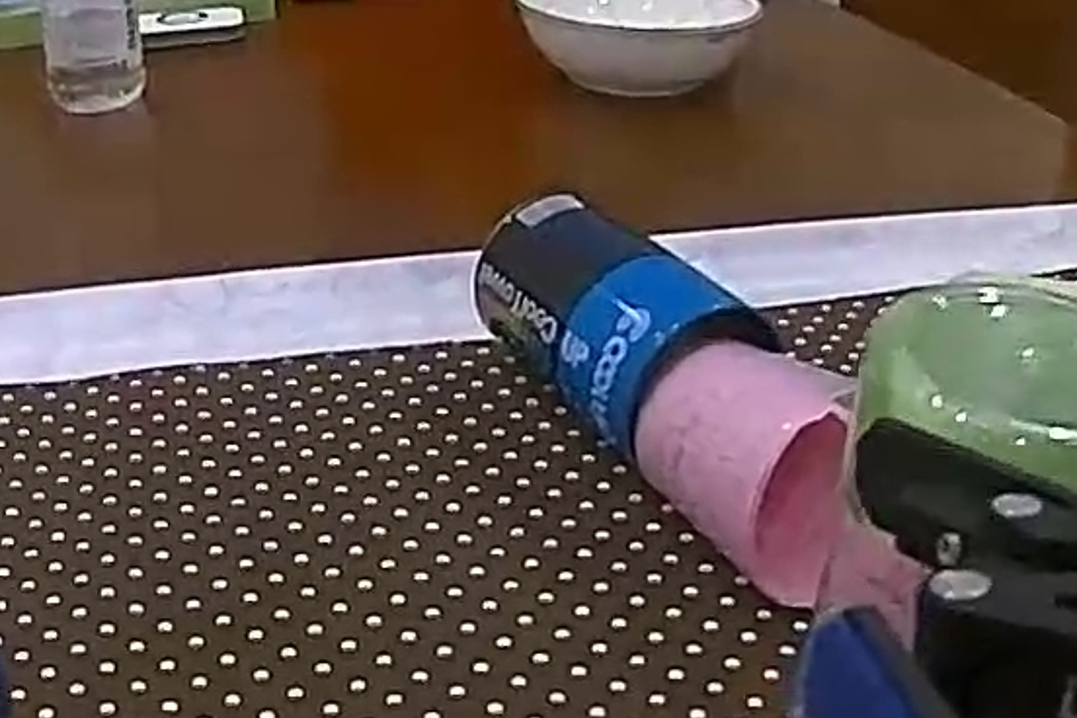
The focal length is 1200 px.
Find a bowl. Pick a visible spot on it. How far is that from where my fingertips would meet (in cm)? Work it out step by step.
Where the fingertips would meet: at (397, 631), depth ≈ 13.1 cm
Bowl: at (635, 34), depth ≈ 73.2 cm
Ahead = object depth - fingertip depth = 73.2 - 13.1 = 60.1 cm
Right of the fingertips ≈ 14.8 cm
Down from the fingertips ≈ -21.3 cm
Total distance = √(ahead² + right² + down²) = √(60.1² + 14.8² + (-21.3)²) = 65.5 cm
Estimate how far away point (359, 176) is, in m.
0.652
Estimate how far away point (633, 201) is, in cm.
61.2
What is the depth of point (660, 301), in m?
0.382
